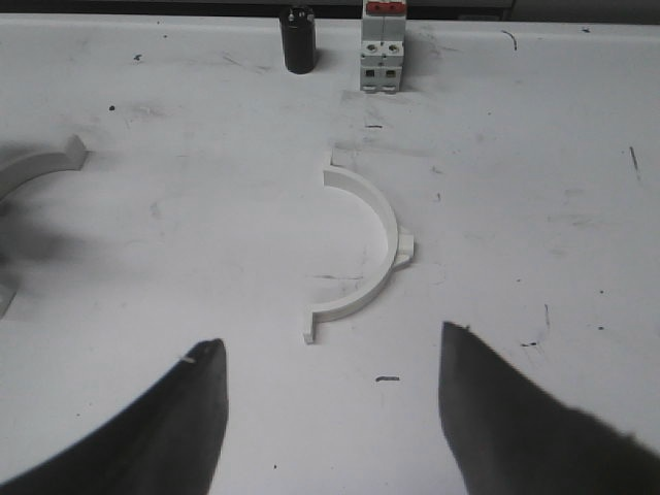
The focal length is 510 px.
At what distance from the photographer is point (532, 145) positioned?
422 mm

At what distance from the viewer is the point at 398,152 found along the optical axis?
1.395 feet

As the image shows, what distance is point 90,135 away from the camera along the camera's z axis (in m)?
0.446

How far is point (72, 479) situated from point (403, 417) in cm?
28.2

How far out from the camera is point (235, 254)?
15.12 inches

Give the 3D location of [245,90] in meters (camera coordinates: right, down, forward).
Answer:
(-0.074, -0.133, 0.466)

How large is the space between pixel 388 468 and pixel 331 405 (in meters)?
0.050

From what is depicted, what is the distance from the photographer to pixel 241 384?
0.336m

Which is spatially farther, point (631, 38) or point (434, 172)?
point (631, 38)

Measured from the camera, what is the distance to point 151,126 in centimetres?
44.9

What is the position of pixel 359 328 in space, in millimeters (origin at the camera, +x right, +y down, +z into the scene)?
(23, 64, 352)

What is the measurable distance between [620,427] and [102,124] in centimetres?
45.6

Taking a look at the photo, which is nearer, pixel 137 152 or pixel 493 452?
pixel 493 452

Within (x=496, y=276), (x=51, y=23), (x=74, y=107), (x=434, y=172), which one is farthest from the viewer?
(x=51, y=23)

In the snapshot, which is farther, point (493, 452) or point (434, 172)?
point (434, 172)

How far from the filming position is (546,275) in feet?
1.198

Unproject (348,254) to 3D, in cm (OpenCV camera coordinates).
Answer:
(1.6, 1.4, 38.1)

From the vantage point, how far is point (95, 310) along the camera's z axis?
1.195ft

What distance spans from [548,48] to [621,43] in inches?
2.70

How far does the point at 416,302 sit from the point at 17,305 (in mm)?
285

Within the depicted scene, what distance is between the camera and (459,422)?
0.105m

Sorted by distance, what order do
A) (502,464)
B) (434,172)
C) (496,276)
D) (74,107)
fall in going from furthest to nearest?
1. (74,107)
2. (434,172)
3. (496,276)
4. (502,464)
